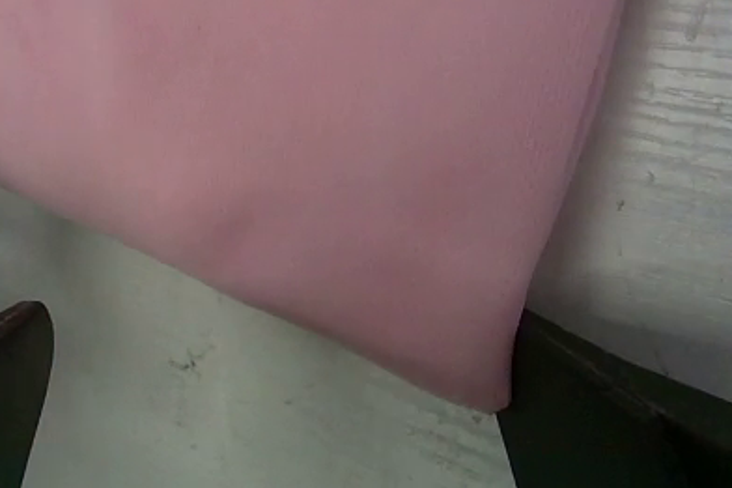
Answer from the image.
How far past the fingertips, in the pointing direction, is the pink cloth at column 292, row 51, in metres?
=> Approximately 0.041 m
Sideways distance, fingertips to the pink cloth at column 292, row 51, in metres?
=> Right: 0.008 m
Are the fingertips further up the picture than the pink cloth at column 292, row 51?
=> No
